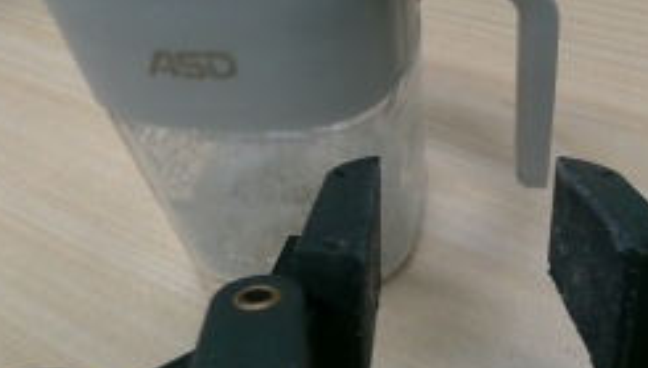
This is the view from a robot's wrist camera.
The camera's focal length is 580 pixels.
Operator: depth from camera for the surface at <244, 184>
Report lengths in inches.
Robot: approx. 5.4 inches
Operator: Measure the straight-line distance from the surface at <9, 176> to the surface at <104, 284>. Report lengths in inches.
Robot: approx. 2.8 inches
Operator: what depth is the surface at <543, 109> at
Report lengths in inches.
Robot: approx. 5.3 inches
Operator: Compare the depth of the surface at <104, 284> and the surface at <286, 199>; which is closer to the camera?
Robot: the surface at <286, 199>
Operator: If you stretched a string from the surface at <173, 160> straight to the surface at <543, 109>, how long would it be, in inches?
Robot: approx. 3.5 inches
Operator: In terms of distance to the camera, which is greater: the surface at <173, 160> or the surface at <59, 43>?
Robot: the surface at <59, 43>
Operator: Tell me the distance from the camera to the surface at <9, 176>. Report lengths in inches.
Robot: approx. 9.1 inches
